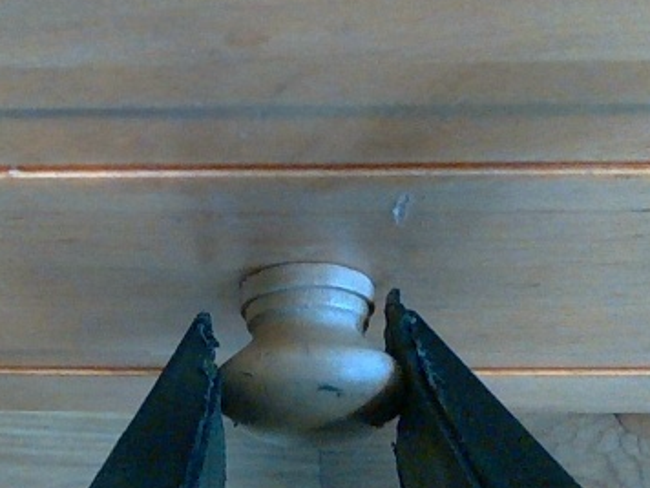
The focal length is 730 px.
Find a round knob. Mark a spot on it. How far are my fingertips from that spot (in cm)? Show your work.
Where the fingertips would meet: at (286, 335), depth ~ 10.0 cm
Round knob: at (307, 381), depth ~ 8.3 cm
Ahead = object depth - fingertip depth = 8.3 - 10.0 = -1.7 cm
Right of the fingertips ~ 0.1 cm
Down from the fingertips ~ 0.1 cm
Total distance = sqrt(ahead**2 + right**2 + down**2) = sqrt((-1.7)**2 + 0.1**2 + 0.1**2) = 1.7 cm
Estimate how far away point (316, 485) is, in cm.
39.9
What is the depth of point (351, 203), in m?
0.080
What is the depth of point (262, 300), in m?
0.093
